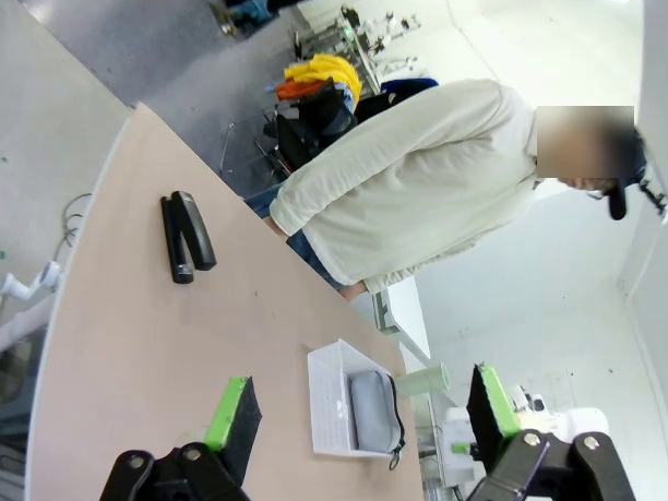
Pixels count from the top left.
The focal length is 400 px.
* **pixel <410, 445> observed depth (centimetres):** 112
* **camera range to pixel <465, 203> (centimetres):** 86
* **est. distance pixel <318, 347> to pixel <353, 248> (centimetres):** 27
* **3D dist pixel <637, 307> to pixel <465, 203> (centimetres):** 268
* **pixel <318, 347> depth (centimetres):** 80
* **pixel <637, 307> depth estimate (centimetres):** 245
